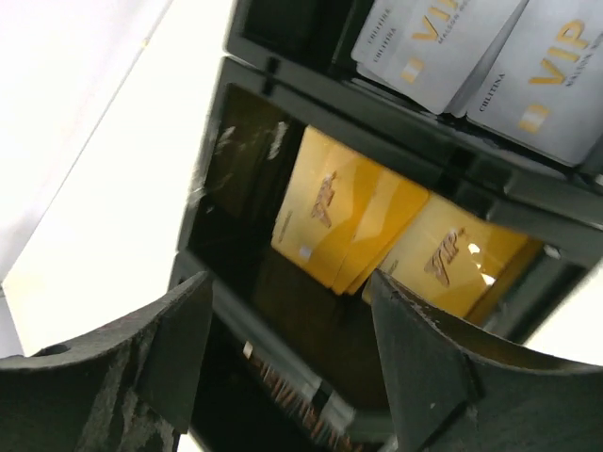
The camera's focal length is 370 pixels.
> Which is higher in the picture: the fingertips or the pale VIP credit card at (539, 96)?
The pale VIP credit card at (539, 96).
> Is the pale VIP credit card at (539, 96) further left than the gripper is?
No.
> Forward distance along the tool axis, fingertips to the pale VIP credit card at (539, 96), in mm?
About 68 mm.
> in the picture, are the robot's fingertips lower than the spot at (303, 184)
Yes.
